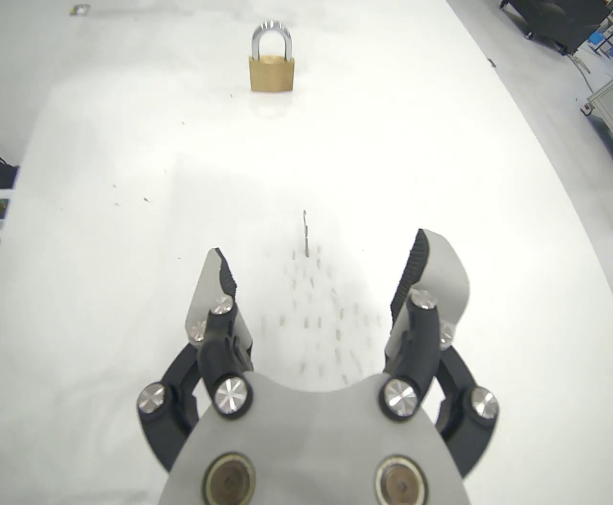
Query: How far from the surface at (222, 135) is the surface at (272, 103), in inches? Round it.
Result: 3 in
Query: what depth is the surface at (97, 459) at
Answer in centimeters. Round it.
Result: 12 cm
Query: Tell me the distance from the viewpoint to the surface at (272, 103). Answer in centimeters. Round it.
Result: 24 cm
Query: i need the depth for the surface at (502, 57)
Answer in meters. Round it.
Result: 1.95 m
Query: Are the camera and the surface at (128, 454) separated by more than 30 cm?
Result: no
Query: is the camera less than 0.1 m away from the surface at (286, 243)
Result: no
